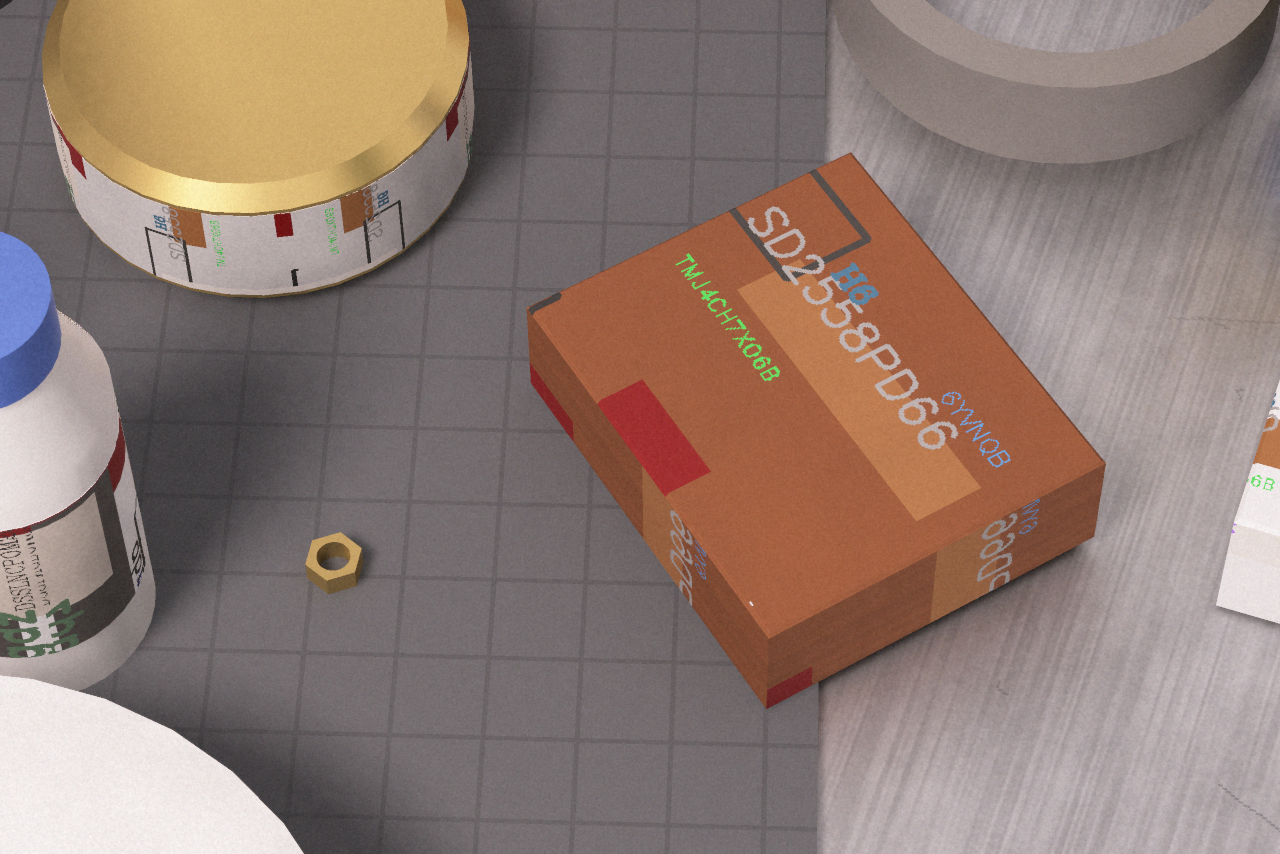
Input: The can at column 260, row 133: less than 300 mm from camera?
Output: nope
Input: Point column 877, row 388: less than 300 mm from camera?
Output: nope
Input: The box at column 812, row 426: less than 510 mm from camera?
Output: nope
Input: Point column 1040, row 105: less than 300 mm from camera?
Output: nope
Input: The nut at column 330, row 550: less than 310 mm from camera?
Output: nope
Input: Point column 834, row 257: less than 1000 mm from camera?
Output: yep
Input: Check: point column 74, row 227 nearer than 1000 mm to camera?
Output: yep
